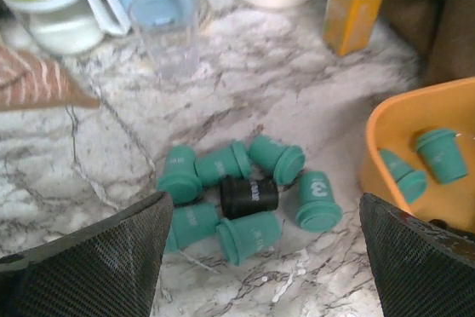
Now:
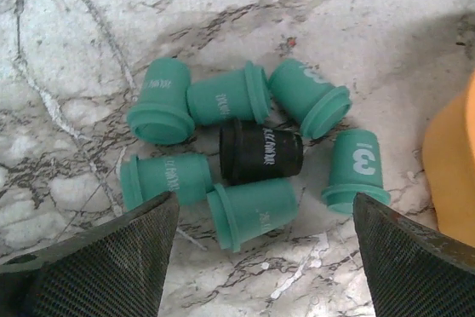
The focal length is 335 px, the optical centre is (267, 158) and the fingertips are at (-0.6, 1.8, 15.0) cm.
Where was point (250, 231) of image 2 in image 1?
[250, 247]
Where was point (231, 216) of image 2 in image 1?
[235, 234]
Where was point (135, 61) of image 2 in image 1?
[155, 154]
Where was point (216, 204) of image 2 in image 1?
[224, 229]
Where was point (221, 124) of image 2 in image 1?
[220, 181]
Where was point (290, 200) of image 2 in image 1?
[275, 223]
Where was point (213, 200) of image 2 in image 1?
[221, 227]
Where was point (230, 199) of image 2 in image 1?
[233, 224]
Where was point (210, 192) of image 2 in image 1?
[218, 224]
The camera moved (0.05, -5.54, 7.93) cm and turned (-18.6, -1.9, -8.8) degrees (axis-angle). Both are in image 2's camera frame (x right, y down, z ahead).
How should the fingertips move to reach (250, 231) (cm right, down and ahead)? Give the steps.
Same point in image 1: (250, 247)
Lens distortion: small
Without the rotation = (250, 247) rotated by (18.6, 1.9, 8.8) degrees = (257, 134)
Shift in y = 134 - 231 = -97 px
Pixels from centre = 134 - 158 = -24 px
Depth = (focal length * move down - pixels from centre * move ahead) / shift = (335 * (-5.54) - (-24) * 7.93) / (-97) = (-1855.9 - (-190.32)) / (-97) = -1665.58 / (-97) = 17.2 cm
Right of the camera = (x - centre x) * depth / focal length = (250 - 267) * 17.2 / 335 = -0.9 cm
Down from the camera = (y - centre y) * depth / focal length = (231 - 158) * 17.2 / 335 = 3.7 cm
From the fingertips = (right, down, depth) - fingertips = (-0.9, 3.7, 17.2) - (-0.6, 1.8, 15.0) = (-0.3, 1.9, 2.2) cm
Between the fingers? no
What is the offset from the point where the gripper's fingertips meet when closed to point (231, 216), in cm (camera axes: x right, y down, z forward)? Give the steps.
Same point in image 1: (235, 234)
Lens distortion: small
Without the rotation = (235, 234) rotated by (18.6, 1.9, 8.8) degrees = (244, 119)
Shift in y = 119 - 216 = -97 px
Pixels from centre = 119 - 158 = -39 px
Depth = (focal length * move down - pixels from centre * move ahead) / shift = (335 * (-5.54) - (-39) * 7.93) / (-97) = (-1855.9 - (-309.27)) / (-97) = -1546.63 / (-97) = 15.9 cm
Right of the camera = (x - centre x) * depth / focal length = (231 - 267) * 15.9 / 335 = -1.7 cm
Down from the camera = (y - centre y) * depth / focal length = (216 - 158) * 15.9 / 335 = 2.8 cm
From the fingertips = (right, down, depth) - fingertips = (-1.7, 2.8, 15.9) - (-0.6, 1.8, 15.0) = (-1.1, 1.0, 0.9) cm
Between the fingers? maybe
